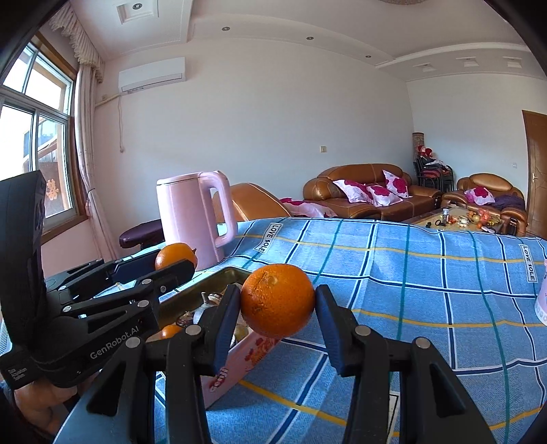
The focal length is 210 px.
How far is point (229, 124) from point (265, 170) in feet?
2.350

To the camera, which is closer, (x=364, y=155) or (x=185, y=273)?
(x=185, y=273)

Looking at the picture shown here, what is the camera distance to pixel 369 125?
9.366 feet

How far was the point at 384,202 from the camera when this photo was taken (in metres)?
2.225

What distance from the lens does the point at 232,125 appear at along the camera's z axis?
214.7cm

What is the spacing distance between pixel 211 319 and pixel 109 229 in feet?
7.540

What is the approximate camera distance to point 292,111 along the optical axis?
2366mm

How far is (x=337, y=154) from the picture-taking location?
2.753 m

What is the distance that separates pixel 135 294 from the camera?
0.105 metres

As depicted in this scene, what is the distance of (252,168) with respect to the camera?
237.0cm

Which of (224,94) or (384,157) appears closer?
(224,94)

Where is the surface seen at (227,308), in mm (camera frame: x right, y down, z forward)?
(-23, 35, 94)

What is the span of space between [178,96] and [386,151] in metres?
3.282

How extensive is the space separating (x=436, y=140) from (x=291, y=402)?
181.83 inches

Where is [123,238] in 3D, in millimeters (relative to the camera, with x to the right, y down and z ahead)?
(-1352, 29, 1500)

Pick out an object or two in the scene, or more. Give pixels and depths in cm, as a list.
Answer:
- box (239,358): 18.3 cm
- blue checked tablecloth (410,289): 27.6 cm

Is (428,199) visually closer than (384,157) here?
Yes

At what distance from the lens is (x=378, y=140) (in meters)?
2.979
